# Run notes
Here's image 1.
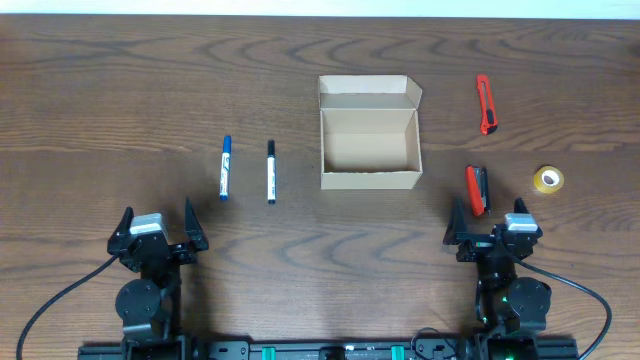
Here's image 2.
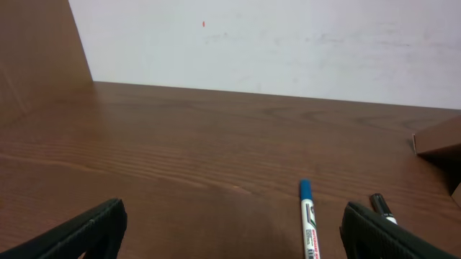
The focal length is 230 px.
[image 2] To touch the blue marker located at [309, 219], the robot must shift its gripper 3.5 inches right, 5.5 inches down and 5.0 inches forward.
